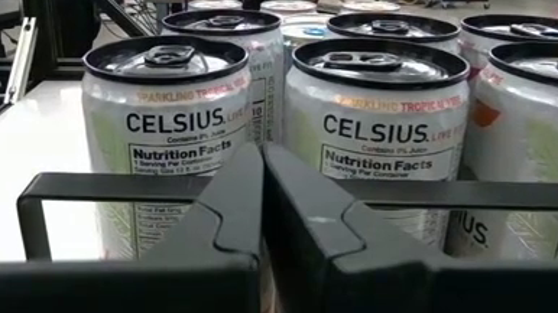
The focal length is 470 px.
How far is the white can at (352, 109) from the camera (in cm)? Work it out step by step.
True size ≈ 5.3 cm
Opposite edges: (285, 109), (466, 109)
Size in pixels = 466 - 285 = 181 px
Depth = focal length · true size / size in pixels = 470 · 5.3 / 181 = 13.8 cm
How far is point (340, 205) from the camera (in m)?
0.076
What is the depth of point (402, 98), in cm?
13.1
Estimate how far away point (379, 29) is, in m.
0.204
